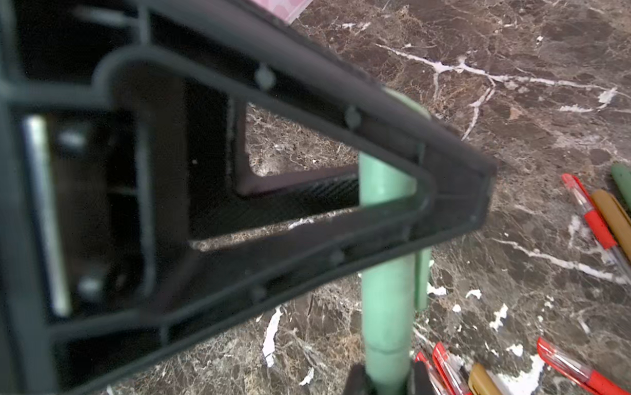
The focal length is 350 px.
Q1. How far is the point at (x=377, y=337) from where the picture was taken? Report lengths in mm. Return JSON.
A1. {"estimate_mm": 84}

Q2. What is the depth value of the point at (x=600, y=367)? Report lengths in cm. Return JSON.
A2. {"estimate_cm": 22.6}

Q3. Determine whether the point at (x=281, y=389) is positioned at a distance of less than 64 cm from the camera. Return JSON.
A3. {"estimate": true}

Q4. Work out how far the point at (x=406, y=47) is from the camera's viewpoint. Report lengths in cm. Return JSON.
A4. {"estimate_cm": 41.1}

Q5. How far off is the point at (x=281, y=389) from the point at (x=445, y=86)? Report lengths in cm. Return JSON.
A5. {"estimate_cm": 32.3}

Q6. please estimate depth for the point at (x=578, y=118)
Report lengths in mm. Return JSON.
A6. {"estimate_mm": 287}

